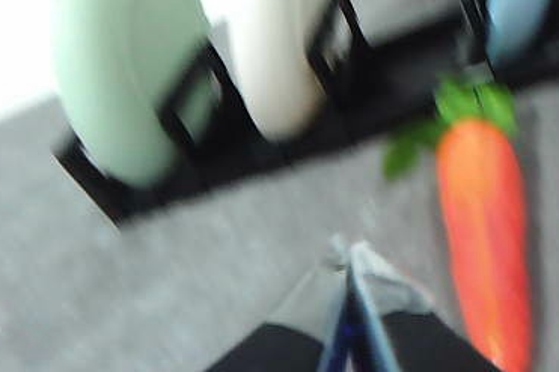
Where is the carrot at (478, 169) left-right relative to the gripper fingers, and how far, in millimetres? 62 millimetres right
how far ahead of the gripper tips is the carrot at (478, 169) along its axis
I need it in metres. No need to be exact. About 0.18 metres
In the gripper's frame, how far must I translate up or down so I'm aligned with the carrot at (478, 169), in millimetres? 64 millimetres down
